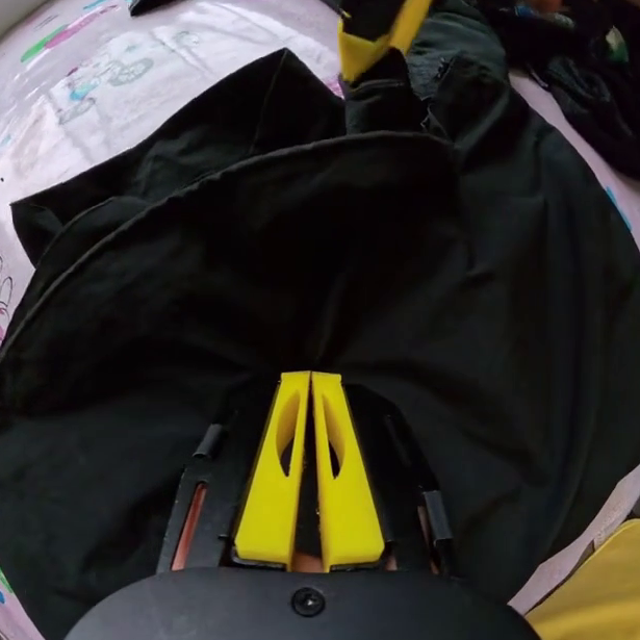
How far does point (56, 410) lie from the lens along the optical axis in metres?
0.123

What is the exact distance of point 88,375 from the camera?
5.03 inches

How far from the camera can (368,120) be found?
17.1cm

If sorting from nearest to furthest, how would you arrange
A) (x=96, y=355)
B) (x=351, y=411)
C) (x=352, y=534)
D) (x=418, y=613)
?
(x=418, y=613) → (x=352, y=534) → (x=351, y=411) → (x=96, y=355)

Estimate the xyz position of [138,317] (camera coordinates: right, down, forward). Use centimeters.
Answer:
(-9.1, -0.4, 13.2)

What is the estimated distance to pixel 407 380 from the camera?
160 millimetres

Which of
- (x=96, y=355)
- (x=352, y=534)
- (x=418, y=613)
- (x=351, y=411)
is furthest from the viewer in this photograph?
(x=96, y=355)

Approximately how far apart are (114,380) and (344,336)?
0.132m

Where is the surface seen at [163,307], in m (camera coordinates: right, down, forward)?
(-0.079, -0.009, 0.137)

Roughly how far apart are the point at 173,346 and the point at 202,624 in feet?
0.434

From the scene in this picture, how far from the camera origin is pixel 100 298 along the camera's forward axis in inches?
4.88

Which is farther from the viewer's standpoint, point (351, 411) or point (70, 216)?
point (70, 216)

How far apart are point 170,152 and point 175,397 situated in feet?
0.611

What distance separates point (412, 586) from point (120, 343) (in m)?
0.159

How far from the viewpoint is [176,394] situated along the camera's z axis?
0.463ft

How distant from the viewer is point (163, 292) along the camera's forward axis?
0.447 ft

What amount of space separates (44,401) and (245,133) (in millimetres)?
222

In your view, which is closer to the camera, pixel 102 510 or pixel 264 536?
pixel 264 536

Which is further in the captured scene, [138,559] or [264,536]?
[138,559]

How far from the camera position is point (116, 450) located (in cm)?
12.3

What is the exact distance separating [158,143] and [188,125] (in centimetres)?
2.8

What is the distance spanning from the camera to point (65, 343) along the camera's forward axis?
0.119m

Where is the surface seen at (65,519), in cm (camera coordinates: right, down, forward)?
(-15.9, 11.4, 10.7)
